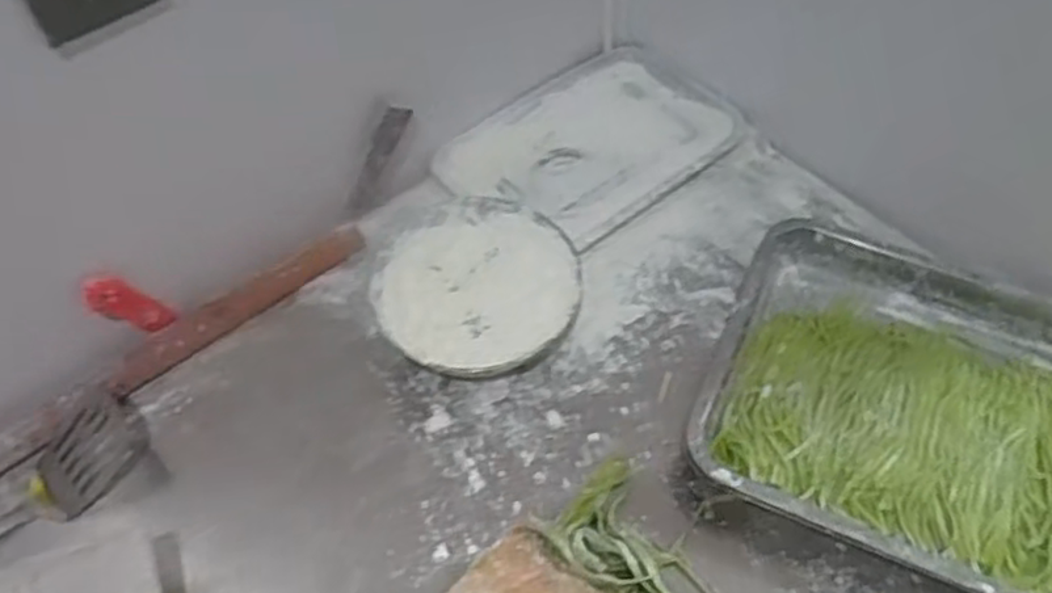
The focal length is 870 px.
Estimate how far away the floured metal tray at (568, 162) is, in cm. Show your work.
Endpoints: (431, 168), (744, 129)
True size ~ 34.2 cm
Size in pixels = sqrt((744 - 431)**2 + (168 - 129)**2) = 315 px
Distance = focal length * true size / size in pixels = 870 * 34.2 / 315 = 94.5 cm
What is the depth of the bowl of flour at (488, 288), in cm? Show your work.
Endpoints: (367, 289), (583, 289)
True size ~ 19.6 cm
Size in pixels = 583 - 367 = 216 px
Distance = focal length * true size / size in pixels = 870 * 19.6 / 216 = 78.9 cm
